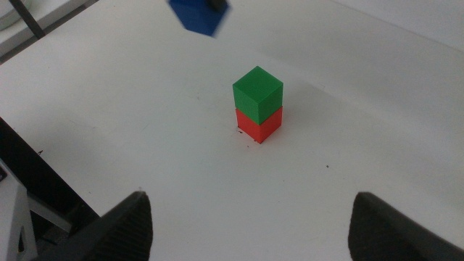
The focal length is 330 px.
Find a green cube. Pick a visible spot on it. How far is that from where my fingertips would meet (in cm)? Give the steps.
Where the fingertips would meet: pixel (250, 217), depth ≈ 11.9 cm
Green cube: pixel (258, 89), depth ≈ 43.4 cm
Forward = object depth - fingertip depth = 43.4 - 11.9 = 31.5 cm
Right of the fingertips ≈ 2.8 cm
Down from the fingertips ≈ -8.5 cm
Total distance = sqrt(forward^2 + right^2 + down^2) = sqrt(31.5^2 + 2.8^2 + (-8.5)^2) = 32.7 cm
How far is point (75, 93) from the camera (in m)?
0.596
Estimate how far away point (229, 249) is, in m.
0.427
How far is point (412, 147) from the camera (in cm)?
48.0
